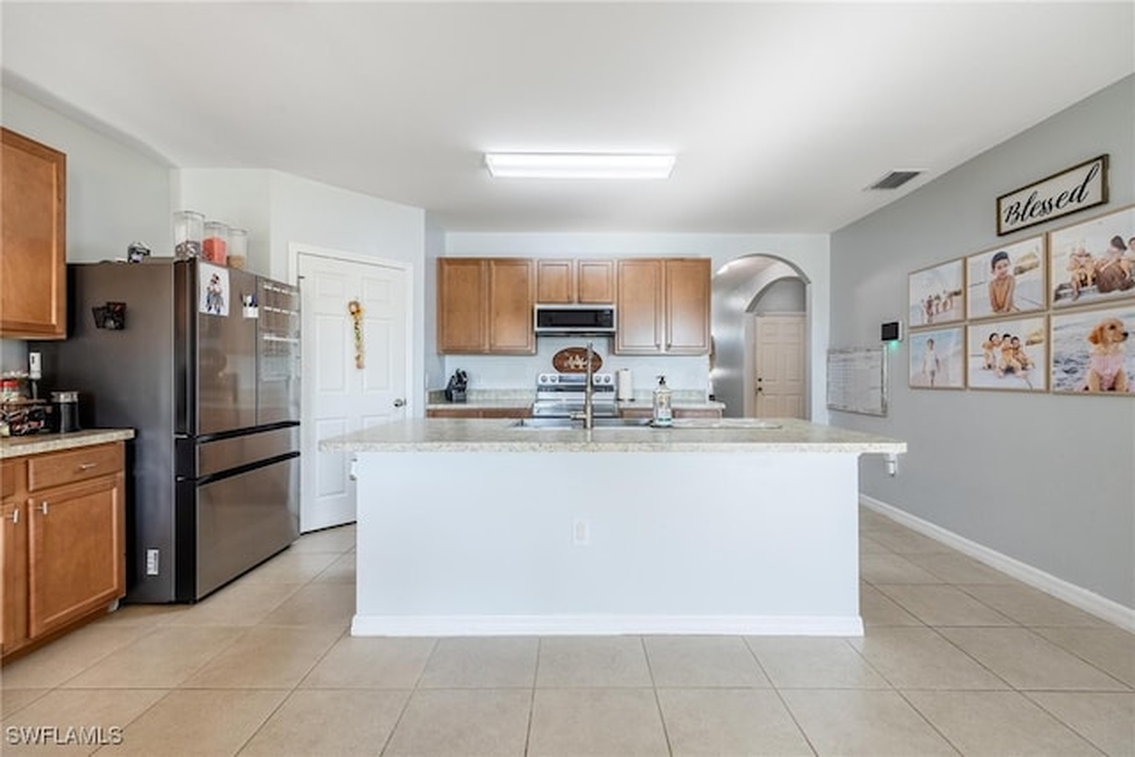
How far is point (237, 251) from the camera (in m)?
3.199
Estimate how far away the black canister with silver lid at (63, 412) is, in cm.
240.8
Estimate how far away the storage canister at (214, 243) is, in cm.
302.5
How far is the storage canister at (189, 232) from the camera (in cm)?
290.6
